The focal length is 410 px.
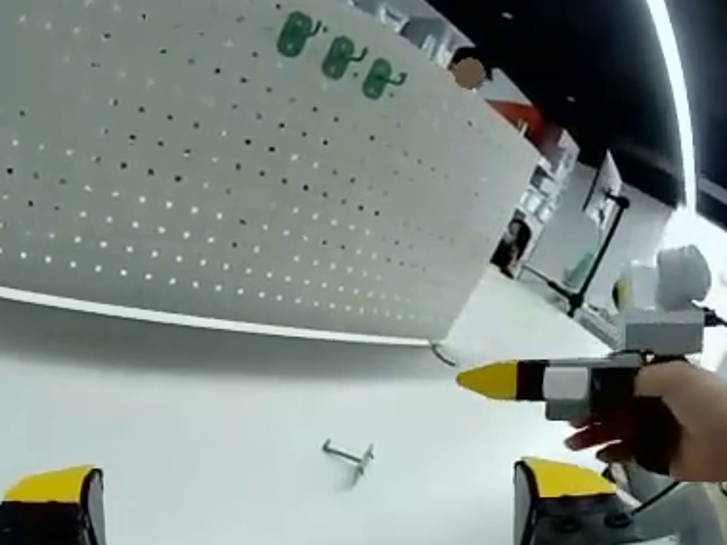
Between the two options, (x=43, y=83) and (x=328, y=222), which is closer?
(x=43, y=83)

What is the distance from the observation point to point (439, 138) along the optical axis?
47.1cm

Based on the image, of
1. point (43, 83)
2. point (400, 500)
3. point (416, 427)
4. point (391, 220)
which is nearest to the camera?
point (43, 83)

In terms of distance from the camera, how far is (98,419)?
236 mm

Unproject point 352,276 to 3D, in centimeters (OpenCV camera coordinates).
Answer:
(-1.3, 0.5, 50.3)

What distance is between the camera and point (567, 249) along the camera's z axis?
474.7 cm

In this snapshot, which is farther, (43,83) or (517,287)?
(517,287)

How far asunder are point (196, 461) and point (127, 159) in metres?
0.255

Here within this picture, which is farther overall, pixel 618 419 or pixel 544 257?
pixel 544 257

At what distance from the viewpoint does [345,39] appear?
34.8cm

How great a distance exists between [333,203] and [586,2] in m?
3.075

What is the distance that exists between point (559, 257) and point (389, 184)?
498.2 centimetres

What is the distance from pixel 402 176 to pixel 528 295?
5.248ft

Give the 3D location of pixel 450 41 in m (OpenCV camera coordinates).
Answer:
(0.715, -1.742, 2.680)

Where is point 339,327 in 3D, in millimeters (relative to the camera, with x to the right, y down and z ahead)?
(-31, 74, 536)

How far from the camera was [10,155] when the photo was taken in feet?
0.753

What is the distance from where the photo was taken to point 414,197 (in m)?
0.496

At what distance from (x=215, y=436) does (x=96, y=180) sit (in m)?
0.240

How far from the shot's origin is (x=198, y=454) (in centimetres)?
26.2

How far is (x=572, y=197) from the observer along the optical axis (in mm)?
4841

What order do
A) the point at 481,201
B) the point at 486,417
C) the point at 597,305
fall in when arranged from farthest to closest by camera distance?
the point at 597,305, the point at 481,201, the point at 486,417

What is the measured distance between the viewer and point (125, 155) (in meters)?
0.292

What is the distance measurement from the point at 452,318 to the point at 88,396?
56.1 cm
